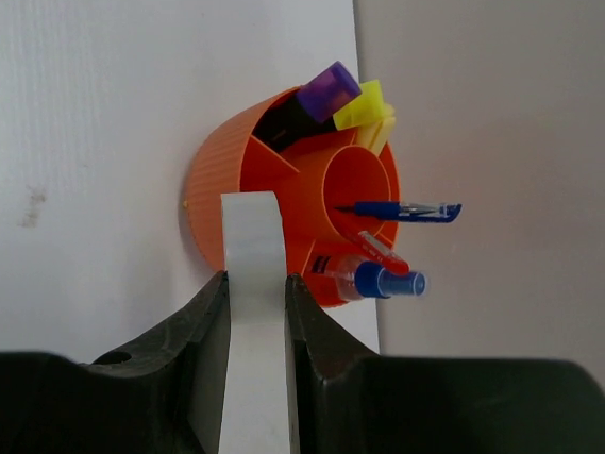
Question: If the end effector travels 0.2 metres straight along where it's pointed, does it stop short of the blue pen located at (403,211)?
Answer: no

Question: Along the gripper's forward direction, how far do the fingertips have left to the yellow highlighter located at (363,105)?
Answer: approx. 15.3 centimetres

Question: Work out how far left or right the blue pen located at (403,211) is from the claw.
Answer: 8.6 centimetres to the right

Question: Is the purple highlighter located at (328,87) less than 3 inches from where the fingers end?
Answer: no

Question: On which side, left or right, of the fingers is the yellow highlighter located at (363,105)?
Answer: right

